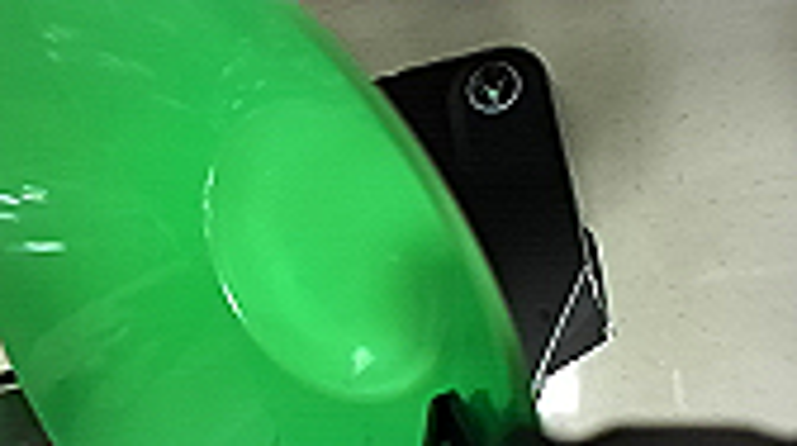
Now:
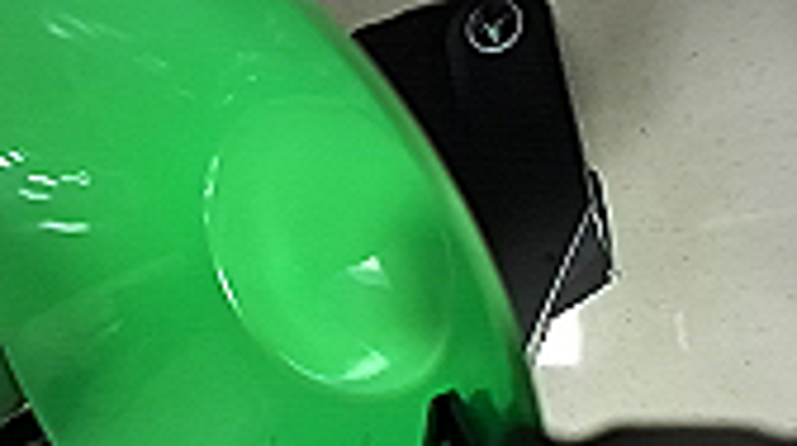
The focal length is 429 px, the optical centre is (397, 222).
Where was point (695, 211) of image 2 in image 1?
[689, 268]
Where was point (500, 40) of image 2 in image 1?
[499, 101]
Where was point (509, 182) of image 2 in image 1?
[506, 238]
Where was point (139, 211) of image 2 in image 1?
[141, 275]
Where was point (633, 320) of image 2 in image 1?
[630, 377]
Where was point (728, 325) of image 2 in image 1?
[726, 385]
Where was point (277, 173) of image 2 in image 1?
[280, 244]
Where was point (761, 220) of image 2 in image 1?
[755, 279]
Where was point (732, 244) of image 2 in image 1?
[727, 302]
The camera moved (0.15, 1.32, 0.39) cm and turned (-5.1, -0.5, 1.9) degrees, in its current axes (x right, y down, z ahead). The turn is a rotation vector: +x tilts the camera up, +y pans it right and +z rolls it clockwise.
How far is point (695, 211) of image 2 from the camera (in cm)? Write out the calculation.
In image 1: (689, 268)
Lens distortion: small
Without the rotation = (689, 268) rotated by (5.1, 0.5, -1.9) degrees = (694, 220)
Parallax in y = 220 - 211 = 9 px, too small to triangulate
Estimated depth ≈ 62.8 cm
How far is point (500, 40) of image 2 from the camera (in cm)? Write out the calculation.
In image 1: (499, 101)
Lens distortion: small
Without the rotation = (499, 101) rotated by (5.1, 0.5, -1.9) degrees = (501, 55)
Parallax in y = 55 - 40 = 15 px
Pixels from centre = 55 - 222 = -167 px
Depth = (focal length * move down - pixels from centre * move ahead) / parallax = (429 * 1.32 - (-167) * 0.39) / 15 = (566.28 - (-65.13)) / 15 = 631.41 / 15 = 42.1 cm
